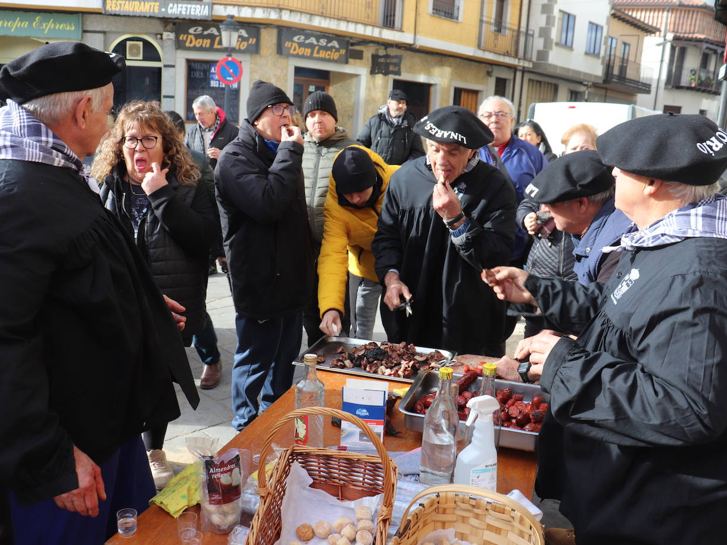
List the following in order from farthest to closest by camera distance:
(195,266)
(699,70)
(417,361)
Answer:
(699,70), (195,266), (417,361)

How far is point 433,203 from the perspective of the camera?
302 cm

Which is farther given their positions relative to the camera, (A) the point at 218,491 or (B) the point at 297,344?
(B) the point at 297,344

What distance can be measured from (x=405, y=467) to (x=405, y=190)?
69.7 inches

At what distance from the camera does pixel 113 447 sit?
1.87 m

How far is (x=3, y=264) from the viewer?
1.51 m

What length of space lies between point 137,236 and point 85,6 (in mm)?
14281

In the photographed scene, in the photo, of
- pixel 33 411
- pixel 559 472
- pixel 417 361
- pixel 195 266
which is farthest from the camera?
pixel 195 266

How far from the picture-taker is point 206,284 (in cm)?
391

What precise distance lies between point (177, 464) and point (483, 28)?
20.2m

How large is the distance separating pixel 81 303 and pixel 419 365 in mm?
1557

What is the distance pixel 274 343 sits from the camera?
369 centimetres

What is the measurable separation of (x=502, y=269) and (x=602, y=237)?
0.48 metres

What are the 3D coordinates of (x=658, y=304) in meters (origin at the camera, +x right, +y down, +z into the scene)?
(0.75, 0.08, 1.57)

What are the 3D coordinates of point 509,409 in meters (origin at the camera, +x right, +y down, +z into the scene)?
(0.54, 0.50, 2.25)

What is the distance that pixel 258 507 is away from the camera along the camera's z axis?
147 cm

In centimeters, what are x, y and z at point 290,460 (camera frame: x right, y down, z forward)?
(-21, 53, 171)

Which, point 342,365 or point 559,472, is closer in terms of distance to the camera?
point 559,472

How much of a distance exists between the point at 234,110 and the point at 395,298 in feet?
45.2

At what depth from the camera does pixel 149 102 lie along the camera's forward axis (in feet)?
11.4

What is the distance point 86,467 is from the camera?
5.63 feet

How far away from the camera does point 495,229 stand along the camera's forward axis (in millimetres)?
3205

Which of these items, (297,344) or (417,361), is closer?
(417,361)
